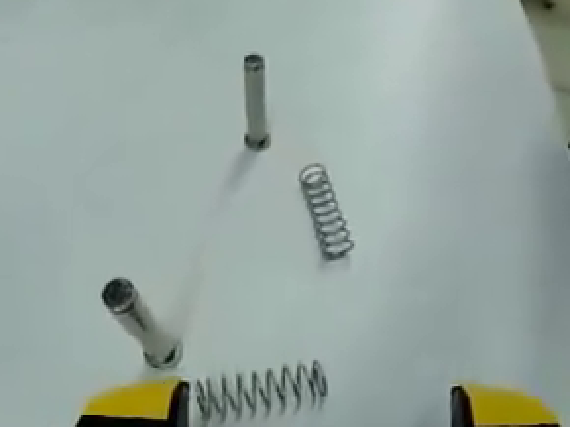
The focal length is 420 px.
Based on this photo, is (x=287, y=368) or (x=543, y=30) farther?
(x=543, y=30)

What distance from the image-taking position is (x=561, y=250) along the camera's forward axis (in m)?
0.199

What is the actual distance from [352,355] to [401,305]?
34 millimetres

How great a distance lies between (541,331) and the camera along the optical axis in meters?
0.170

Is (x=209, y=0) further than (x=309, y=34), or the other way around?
(x=209, y=0)

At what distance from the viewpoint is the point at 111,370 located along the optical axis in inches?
6.45

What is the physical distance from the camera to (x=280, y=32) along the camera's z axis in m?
0.338

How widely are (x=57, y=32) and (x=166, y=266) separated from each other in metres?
0.325

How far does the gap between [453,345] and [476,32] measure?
325 millimetres

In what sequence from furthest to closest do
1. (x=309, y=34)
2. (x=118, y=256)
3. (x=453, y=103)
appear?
(x=309, y=34) > (x=453, y=103) > (x=118, y=256)

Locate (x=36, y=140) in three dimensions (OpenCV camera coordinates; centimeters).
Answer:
(-17.9, -4.9, 25.7)

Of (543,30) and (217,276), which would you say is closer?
(217,276)

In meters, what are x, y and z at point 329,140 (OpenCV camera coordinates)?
(0.027, -0.045, 0.252)

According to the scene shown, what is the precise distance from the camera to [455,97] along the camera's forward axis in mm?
283

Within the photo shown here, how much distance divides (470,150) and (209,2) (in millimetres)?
297

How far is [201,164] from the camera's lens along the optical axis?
239mm

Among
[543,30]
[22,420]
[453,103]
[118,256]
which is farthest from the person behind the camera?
[543,30]

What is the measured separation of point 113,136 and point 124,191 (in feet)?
0.174

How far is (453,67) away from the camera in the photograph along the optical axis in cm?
31.0

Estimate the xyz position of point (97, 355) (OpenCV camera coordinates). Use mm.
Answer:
(-86, 64, 168)

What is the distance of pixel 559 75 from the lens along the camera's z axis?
1758 millimetres

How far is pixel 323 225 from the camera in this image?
20.9 centimetres

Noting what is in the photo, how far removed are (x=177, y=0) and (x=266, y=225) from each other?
0.307 meters
